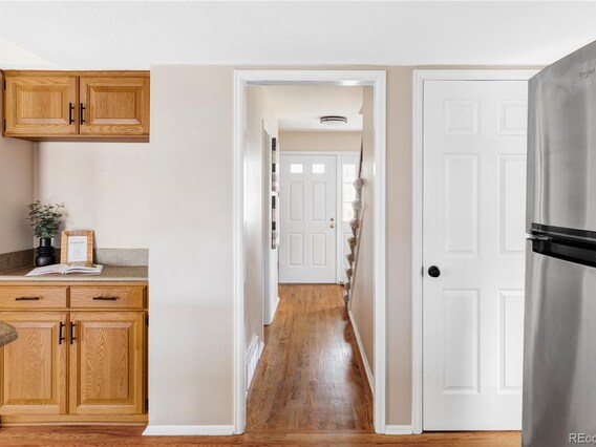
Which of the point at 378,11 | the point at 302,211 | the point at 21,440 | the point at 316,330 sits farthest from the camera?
the point at 302,211

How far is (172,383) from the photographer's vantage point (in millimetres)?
2400

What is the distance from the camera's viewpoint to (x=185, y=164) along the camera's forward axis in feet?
7.87

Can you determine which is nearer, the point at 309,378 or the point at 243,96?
the point at 243,96

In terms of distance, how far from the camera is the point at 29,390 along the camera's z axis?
7.97 ft

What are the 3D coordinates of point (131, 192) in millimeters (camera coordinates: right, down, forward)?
(-1200, -223, 2908)

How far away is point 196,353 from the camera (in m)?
2.40

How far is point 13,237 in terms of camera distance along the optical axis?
8.76 ft

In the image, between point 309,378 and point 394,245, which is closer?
point 394,245

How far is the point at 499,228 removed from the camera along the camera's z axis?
239 centimetres

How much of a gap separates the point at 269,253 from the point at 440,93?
107 inches

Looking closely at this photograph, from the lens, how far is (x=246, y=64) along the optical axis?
2387 millimetres

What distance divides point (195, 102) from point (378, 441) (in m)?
2.25

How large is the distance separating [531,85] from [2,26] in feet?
7.47

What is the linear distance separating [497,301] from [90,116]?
9.05 feet

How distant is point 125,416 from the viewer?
2.46 meters

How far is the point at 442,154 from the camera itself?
93.9 inches

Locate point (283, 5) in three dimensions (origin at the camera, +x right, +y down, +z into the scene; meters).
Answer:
(-0.06, -0.93, 1.72)

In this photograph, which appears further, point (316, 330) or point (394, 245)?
point (316, 330)

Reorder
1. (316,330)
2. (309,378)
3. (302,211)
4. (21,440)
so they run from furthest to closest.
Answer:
1. (302,211)
2. (316,330)
3. (309,378)
4. (21,440)

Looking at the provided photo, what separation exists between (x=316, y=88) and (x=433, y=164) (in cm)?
197

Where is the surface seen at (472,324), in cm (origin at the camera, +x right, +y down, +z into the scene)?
(105, 61, 239)

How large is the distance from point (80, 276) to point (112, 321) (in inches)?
13.3
